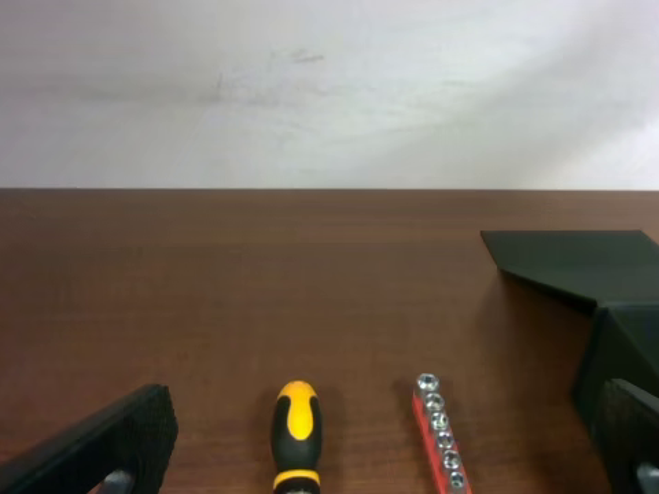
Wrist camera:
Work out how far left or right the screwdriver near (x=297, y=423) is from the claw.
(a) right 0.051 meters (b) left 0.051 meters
b
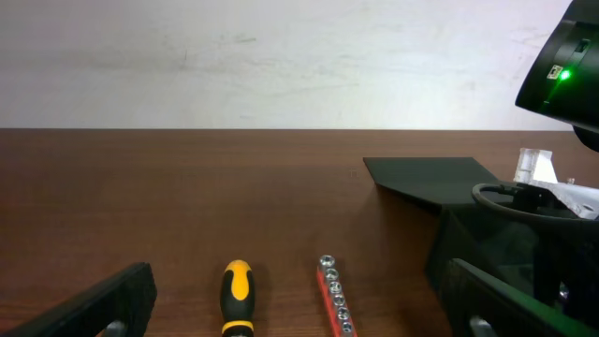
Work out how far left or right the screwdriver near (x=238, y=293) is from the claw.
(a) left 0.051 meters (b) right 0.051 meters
a
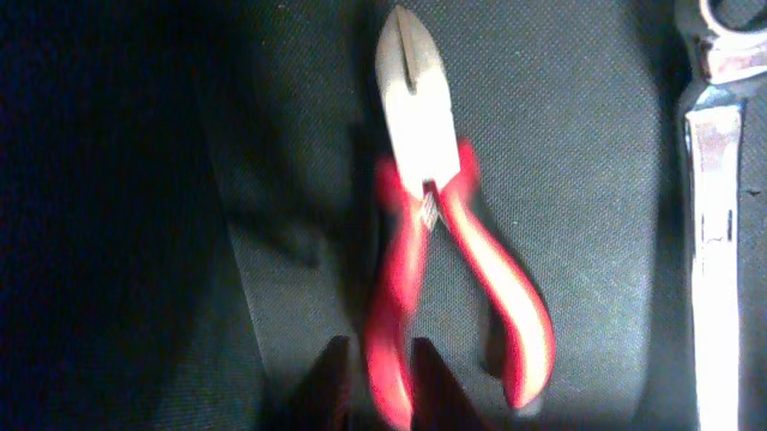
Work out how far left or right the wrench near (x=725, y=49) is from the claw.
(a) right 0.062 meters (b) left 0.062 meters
a
